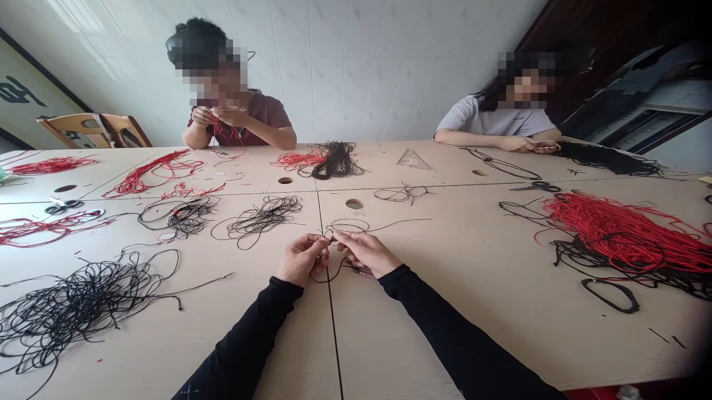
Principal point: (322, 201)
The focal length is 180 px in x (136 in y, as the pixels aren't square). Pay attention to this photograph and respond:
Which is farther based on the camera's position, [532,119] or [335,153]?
[532,119]

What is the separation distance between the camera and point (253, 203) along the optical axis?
50.0 centimetres

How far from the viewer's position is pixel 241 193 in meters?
0.543

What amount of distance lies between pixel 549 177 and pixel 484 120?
0.523m

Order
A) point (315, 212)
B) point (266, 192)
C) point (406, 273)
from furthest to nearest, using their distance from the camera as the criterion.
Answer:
1. point (266, 192)
2. point (315, 212)
3. point (406, 273)

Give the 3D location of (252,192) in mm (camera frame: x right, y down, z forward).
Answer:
(-218, -36, 549)

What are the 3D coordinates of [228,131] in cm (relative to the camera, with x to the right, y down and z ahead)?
(-39.7, -38.9, 74.0)

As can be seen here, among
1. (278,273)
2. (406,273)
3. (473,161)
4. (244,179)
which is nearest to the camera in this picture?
(406,273)

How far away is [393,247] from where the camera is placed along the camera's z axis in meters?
0.363

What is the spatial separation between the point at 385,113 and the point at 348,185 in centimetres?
160.9

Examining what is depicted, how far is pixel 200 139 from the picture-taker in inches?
30.30

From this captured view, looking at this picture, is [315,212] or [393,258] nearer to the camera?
[393,258]

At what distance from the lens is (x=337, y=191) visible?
550 millimetres

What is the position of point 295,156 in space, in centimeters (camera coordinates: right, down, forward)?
(-11.8, -25.4, 75.8)

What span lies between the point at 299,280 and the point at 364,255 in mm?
114

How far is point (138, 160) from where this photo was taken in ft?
2.400

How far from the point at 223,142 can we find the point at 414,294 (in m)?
1.019

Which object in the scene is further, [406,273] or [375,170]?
[375,170]

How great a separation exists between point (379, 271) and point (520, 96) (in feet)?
3.798

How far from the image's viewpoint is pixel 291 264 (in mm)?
279

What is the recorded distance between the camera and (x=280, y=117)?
0.797 meters

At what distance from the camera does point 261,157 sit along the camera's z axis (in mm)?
755

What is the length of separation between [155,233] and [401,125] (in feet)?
6.976
